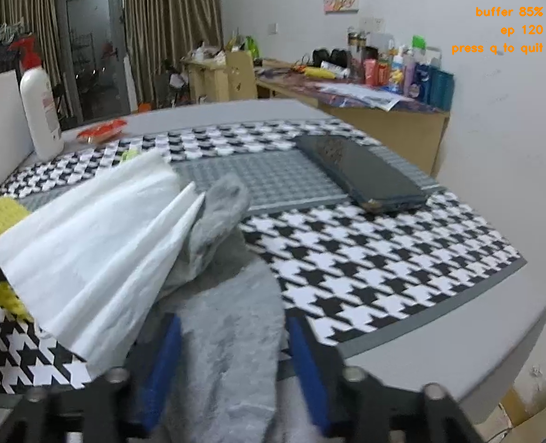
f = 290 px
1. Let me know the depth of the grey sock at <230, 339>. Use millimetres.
108 mm.
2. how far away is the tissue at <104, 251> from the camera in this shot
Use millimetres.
106 mm.
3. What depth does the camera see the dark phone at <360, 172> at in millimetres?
261 mm.
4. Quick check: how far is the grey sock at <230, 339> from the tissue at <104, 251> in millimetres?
66 mm.
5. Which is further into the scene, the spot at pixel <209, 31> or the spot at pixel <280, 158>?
The spot at pixel <209, 31>.
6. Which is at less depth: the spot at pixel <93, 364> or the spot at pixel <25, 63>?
The spot at pixel <93, 364>.
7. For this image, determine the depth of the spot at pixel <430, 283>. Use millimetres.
167 mm.
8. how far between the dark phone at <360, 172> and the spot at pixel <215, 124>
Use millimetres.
247 mm.
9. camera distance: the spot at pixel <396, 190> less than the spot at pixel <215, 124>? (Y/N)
Y.
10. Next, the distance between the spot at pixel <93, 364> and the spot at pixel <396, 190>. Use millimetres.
250 mm.
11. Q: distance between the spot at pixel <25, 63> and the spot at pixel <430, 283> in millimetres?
525 mm.
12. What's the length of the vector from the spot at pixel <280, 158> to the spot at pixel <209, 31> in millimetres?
3721 mm.
